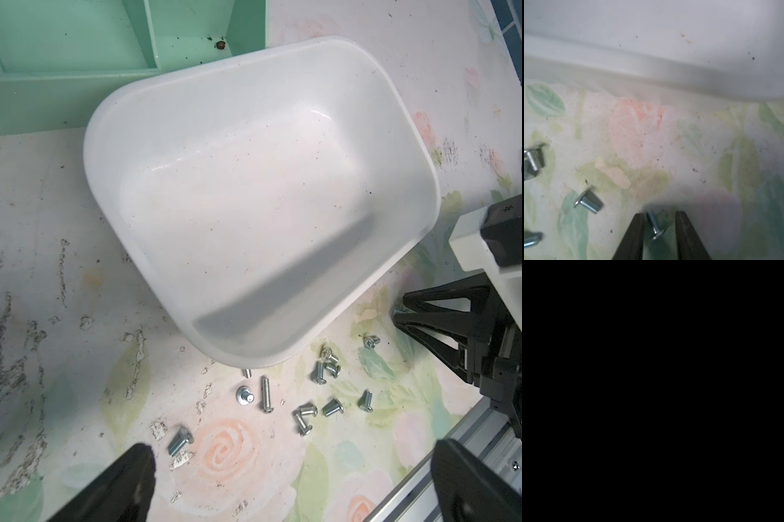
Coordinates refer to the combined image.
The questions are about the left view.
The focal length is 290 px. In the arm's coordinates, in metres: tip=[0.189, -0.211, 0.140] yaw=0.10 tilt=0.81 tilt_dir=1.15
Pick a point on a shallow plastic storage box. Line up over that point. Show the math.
Shallow plastic storage box: pixel (248, 204)
Spot straight below the gripper: (209, 388)
Offset right in the image ≈ 0.023 m
Offset up in the image ≈ 0.134 m
Image right, in the arm's axes = (cos(yaw), sin(yaw)) = (cos(0.10), sin(0.10)) = (0.995, 0.100)
Image up, in the arm's axes = (-sin(yaw), cos(yaw)) = (-0.100, 0.995)
Move = offset right · image right + offset up · image up = 0.023 · (0.995, 0.100) + 0.134 · (-0.100, 0.995) = (0.009, 0.136) m
New position = tip + move = (0.189, -0.211) + (0.009, 0.136) = (0.198, -0.075) m
Distance to move = √(0.009² + 0.136²) = 0.136 m
Lined up before moving (within 0.02 m)? 0.136 ≥ 0.02, so no
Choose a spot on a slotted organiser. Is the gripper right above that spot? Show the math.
Slotted organiser: pixel (66, 41)
Spot straight below the gripper: (209, 388)
Offset right in the image ≈ -0.103 m
Offset up in the image ≈ 0.197 m
Image right, in the arm's axes = (cos(yaw), sin(yaw)) = (cos(0.10), sin(0.10)) = (0.995, 0.100)
Image up, in the arm's axes = (-sin(yaw), cos(yaw)) = (-0.100, 0.995)
Move = offset right · image right + offset up · image up = -0.103 · (0.995, 0.100) + 0.197 · (-0.100, 0.995) = (-0.122, 0.186) m
New position = tip + move = (0.189, -0.211) + (-0.122, 0.186) = (0.067, -0.025) m
Distance to move = √((-0.122)² + 0.186²) = 0.222 m
Lined up (within 0.02 m)? 0.222 ≥ 0.02, so no
